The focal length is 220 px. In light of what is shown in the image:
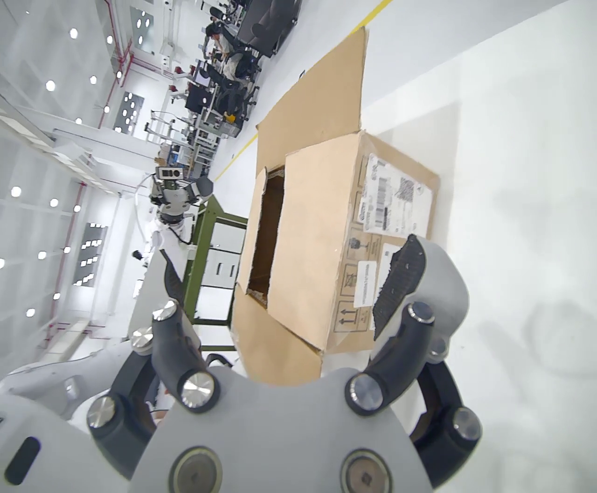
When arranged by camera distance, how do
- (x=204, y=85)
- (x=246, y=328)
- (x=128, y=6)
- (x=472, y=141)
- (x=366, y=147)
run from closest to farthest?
(x=366, y=147) < (x=472, y=141) < (x=246, y=328) < (x=204, y=85) < (x=128, y=6)

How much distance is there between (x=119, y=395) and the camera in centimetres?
6.1

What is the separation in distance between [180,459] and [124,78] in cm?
784.4

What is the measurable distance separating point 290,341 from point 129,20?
26.250 feet

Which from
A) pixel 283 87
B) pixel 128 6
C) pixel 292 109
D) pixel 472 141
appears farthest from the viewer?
pixel 128 6

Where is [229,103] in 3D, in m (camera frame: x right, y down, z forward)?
(-1.031, -2.174, 3.617)

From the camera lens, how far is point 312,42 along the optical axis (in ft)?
7.239

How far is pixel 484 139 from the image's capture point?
0.847 feet

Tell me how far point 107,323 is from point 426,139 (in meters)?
7.562

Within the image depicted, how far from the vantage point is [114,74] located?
17.407 feet

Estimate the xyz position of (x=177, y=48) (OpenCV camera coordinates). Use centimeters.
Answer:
(-268.7, -442.3, 499.0)

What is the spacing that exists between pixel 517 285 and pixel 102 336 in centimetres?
766.5

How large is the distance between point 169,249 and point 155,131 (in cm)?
593.1

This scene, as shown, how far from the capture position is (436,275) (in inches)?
2.94

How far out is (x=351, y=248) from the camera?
0.741 ft

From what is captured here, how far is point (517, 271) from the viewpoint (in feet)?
0.694

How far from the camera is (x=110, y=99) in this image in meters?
5.246

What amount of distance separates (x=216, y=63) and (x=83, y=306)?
6589mm

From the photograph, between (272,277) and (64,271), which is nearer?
(272,277)

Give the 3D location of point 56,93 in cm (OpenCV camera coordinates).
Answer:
(-452.5, -272.8, 383.3)

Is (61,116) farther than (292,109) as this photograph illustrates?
Yes

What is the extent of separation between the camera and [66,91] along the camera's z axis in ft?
13.451

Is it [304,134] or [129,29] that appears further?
[129,29]
